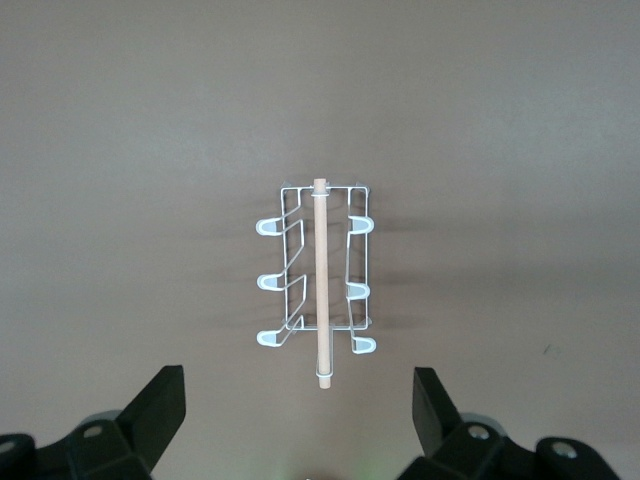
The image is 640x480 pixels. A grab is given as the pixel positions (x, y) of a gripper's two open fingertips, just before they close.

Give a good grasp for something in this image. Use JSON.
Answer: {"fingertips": [[343, 231], [377, 213]]}

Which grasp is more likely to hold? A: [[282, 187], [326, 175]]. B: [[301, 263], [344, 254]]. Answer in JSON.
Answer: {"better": "B", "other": "off_balance"}

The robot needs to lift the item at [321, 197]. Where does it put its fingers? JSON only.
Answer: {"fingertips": [[309, 282], [336, 282]]}

